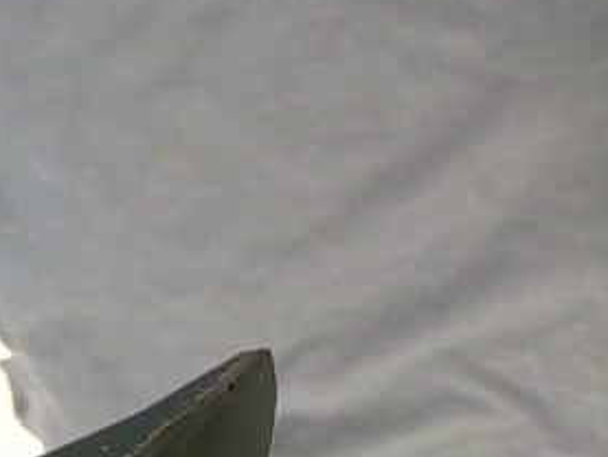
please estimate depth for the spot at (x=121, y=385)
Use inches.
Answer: approximately 20.5 inches
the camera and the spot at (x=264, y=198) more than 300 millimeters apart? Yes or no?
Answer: yes
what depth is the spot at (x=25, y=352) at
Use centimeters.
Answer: approximately 56.3 centimeters
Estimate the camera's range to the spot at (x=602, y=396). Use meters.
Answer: approximately 0.320 meters
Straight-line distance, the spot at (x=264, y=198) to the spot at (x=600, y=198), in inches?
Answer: approximately 5.6 inches
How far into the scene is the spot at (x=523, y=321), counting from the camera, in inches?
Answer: approximately 12.5 inches
